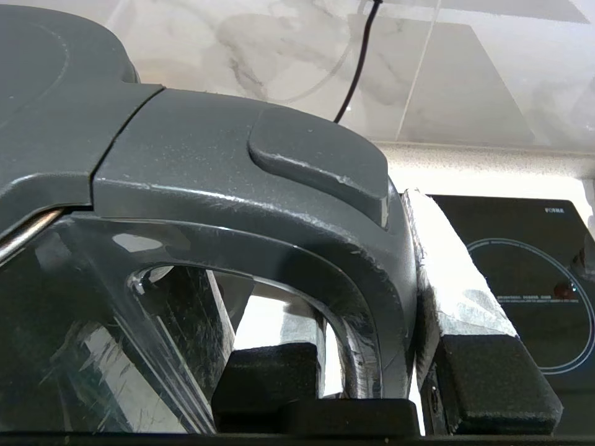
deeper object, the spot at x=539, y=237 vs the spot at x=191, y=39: spot at x=539, y=237
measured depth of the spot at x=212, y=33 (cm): 47
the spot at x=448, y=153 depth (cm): 62
